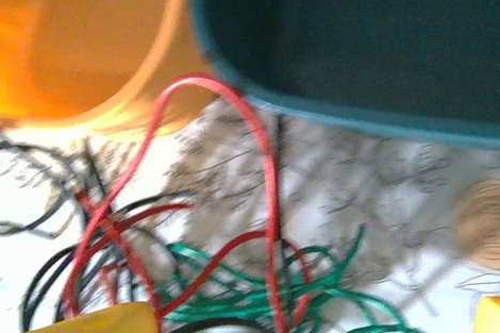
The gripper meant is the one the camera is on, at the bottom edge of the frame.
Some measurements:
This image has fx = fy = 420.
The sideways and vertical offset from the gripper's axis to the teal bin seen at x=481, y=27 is 7.7cm to the right and 4.8cm up.
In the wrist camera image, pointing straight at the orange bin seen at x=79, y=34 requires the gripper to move up.
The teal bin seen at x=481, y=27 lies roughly 15.5cm from the fingertips.
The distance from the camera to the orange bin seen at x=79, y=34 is 24.1cm.
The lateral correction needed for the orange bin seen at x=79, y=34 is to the left.
